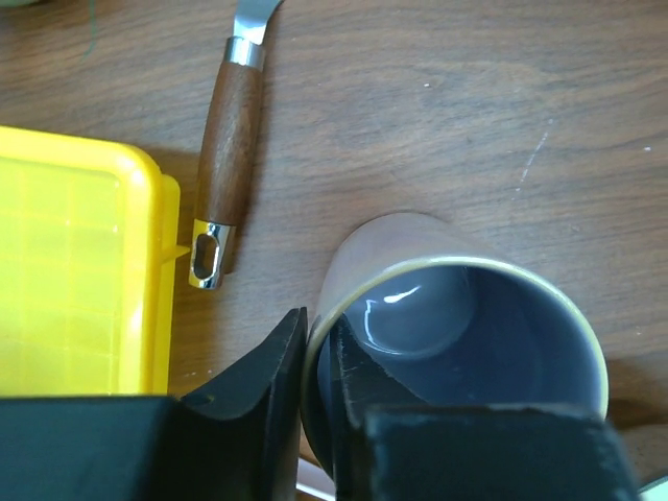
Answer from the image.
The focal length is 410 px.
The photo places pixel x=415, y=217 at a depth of 21 centimetres.
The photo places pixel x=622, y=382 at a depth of 23 centimetres.
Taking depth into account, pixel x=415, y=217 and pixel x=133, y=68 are 17 centimetres apart.
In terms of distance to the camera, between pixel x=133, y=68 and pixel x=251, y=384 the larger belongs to pixel x=133, y=68.
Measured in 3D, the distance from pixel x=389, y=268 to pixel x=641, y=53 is 19 centimetres.
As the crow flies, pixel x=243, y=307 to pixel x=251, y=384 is 16 centimetres.
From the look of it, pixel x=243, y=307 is 23 centimetres from the camera.
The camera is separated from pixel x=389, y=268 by 11 centimetres.
